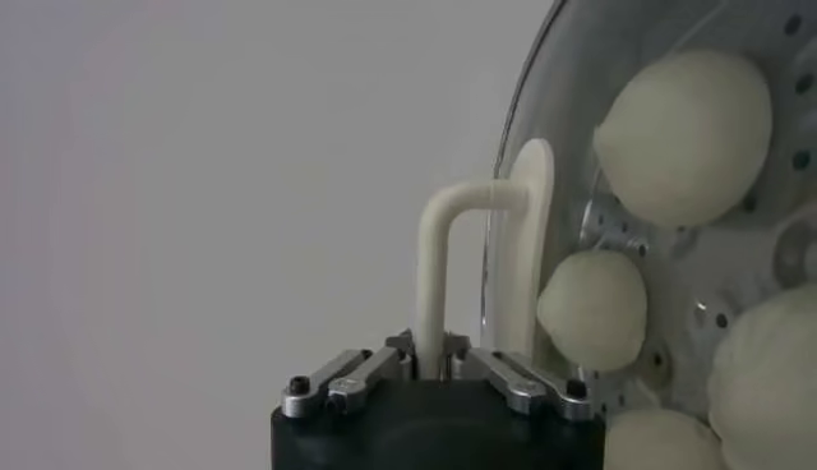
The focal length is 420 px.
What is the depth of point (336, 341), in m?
0.535
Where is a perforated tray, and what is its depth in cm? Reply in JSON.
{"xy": [716, 266], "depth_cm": 19.5}
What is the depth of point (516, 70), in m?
0.476
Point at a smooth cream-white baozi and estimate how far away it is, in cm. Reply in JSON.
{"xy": [591, 313], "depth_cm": 23.7}
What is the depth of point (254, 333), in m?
0.528
